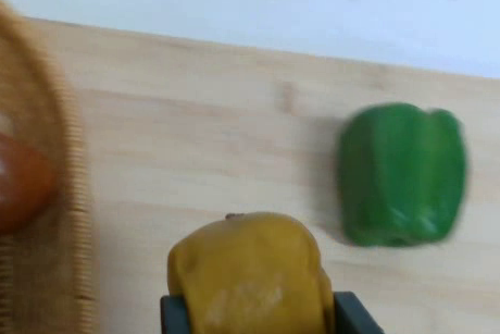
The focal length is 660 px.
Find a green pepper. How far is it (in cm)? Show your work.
Pixel: (402, 174)
Opposite edges: (401, 102), (401, 247)
Size in pixels = 247 - 102 = 145 px
Real size ≈ 8.5 cm
Depth = focal length · real size / size in pixels = 660 · 8.5 / 145 = 38.7 cm
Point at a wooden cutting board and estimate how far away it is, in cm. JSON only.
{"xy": [240, 126], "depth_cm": 43.2}
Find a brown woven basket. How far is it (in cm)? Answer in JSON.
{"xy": [50, 158], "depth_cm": 36.0}
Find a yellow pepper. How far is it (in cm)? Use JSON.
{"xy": [267, 316], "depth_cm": 17.9}
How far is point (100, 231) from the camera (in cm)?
40.8
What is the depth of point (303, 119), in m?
0.437
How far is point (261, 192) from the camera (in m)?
0.423
